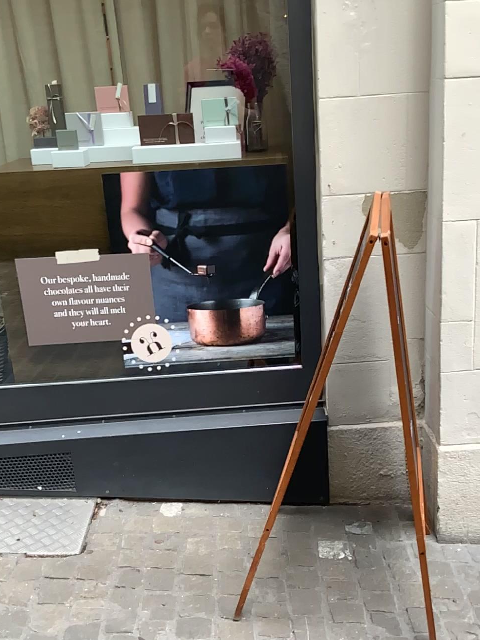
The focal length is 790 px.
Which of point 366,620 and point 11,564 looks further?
point 11,564

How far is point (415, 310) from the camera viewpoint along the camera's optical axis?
247 cm

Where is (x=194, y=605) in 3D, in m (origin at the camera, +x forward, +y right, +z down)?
(2.28, -0.13, 0.83)

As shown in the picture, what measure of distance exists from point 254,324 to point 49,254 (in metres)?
0.74

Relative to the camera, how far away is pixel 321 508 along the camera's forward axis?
281cm

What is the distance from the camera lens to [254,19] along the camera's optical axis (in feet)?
9.50

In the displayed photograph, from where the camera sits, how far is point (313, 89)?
244cm

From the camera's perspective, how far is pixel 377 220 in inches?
79.8

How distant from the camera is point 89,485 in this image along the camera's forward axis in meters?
2.78

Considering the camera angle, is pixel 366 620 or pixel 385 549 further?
pixel 385 549

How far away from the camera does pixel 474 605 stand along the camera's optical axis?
2336 millimetres

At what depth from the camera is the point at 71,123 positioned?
2.95 metres

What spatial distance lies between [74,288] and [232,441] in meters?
0.75

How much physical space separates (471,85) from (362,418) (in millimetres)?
1135

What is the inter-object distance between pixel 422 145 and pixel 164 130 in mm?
928

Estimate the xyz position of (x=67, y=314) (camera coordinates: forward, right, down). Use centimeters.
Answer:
(270, -58, -2)

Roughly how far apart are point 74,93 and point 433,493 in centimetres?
201

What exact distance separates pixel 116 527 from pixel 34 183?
1171 millimetres

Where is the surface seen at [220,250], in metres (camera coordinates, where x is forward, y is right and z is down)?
(2.64, -0.06, -0.23)

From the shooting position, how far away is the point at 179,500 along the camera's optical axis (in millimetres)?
2801
